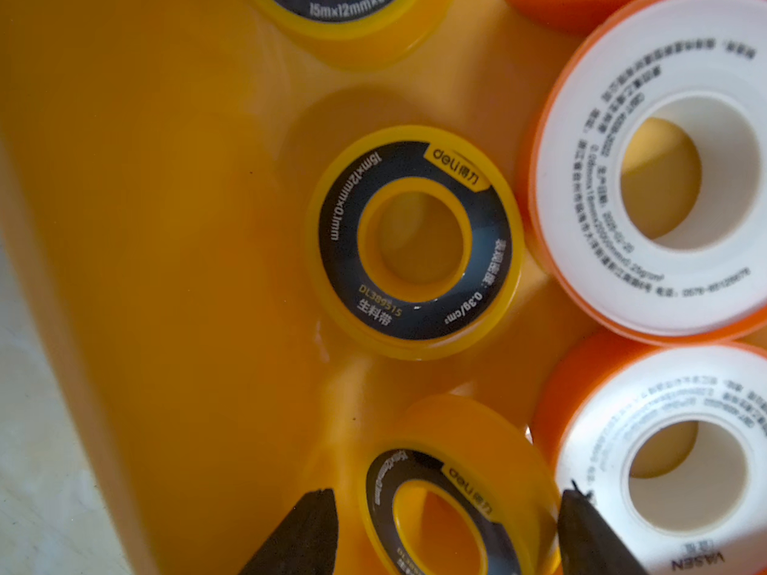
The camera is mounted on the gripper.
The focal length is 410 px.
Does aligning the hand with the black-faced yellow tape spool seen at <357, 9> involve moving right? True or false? False
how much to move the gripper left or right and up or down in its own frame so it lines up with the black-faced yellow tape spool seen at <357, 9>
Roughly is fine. Left 2cm, up 10cm
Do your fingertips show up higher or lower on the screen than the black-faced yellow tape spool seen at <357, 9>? Lower
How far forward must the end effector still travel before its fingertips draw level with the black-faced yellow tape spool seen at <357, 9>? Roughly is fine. 5cm
